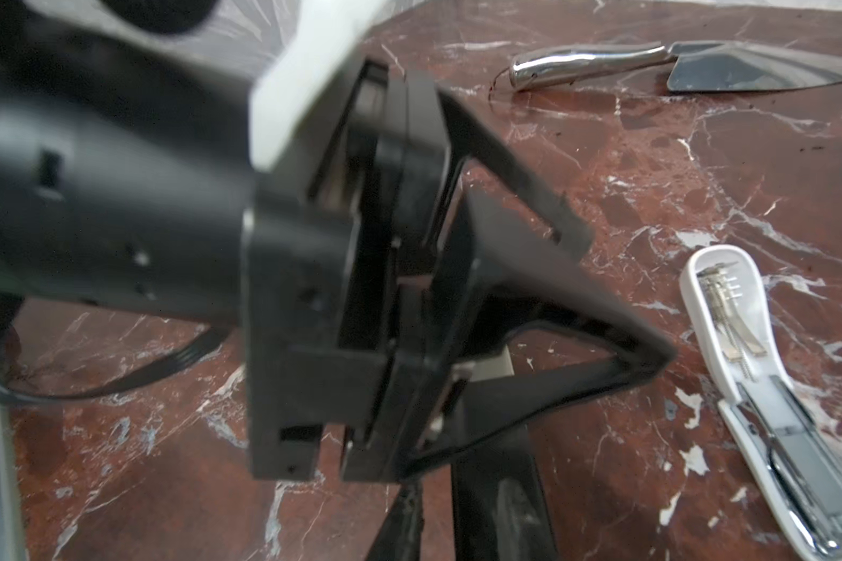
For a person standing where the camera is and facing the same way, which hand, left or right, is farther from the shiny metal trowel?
left
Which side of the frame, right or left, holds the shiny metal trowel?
right
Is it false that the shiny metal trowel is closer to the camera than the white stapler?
yes
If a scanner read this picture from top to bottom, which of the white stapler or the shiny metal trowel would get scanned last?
the white stapler
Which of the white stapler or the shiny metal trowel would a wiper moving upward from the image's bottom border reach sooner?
the white stapler
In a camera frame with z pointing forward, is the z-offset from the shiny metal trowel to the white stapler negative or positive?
negative
